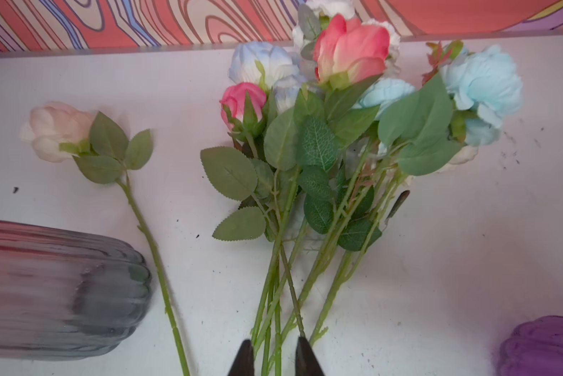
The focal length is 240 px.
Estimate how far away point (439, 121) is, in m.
0.19
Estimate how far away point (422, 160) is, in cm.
19.4
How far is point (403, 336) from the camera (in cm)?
21.7
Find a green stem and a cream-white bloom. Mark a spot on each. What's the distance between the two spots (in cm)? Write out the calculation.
Green stem: at (125, 187), depth ~ 29.9 cm
Cream-white bloom: at (59, 124), depth ~ 28.4 cm
Difference across the image ~ 9.7 cm
Depth difference = 29.9 - 28.4 = 1.5 cm
Total distance = sqrt(difference across the image**2 + depth difference**2) = sqrt(9.7**2 + 1.5**2) = 9.8 cm
